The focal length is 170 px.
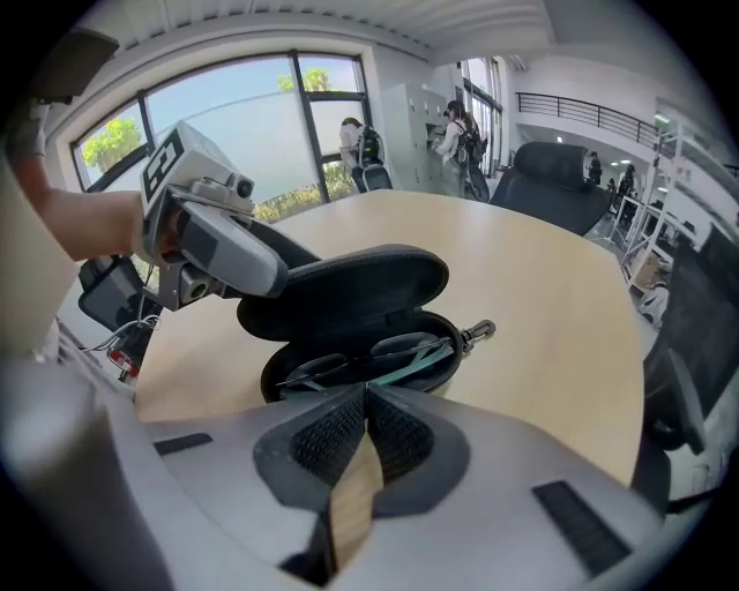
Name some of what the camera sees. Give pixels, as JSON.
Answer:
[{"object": "black glasses case", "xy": [345, 293]}]

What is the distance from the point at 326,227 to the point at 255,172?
1.893 metres

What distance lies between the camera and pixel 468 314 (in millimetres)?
179

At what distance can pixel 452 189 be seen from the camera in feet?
5.845

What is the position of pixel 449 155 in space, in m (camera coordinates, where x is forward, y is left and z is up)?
(1.509, -0.877, 1.554)

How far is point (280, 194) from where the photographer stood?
1765 millimetres

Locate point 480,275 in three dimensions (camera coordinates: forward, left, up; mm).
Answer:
(223, -158, 30)

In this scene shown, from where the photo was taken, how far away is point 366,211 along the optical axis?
53.5cm

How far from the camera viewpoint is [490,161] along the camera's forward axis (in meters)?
3.650

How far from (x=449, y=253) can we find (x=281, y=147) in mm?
2277

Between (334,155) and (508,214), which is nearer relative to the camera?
(508,214)

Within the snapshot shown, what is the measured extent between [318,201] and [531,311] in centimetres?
246.3

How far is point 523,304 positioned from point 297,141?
2.454 m

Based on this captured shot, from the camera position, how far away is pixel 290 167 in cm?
165.7

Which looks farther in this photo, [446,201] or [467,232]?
[446,201]

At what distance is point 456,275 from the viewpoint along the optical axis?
0.760ft

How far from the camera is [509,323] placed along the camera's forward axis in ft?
0.522

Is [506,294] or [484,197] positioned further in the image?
[484,197]
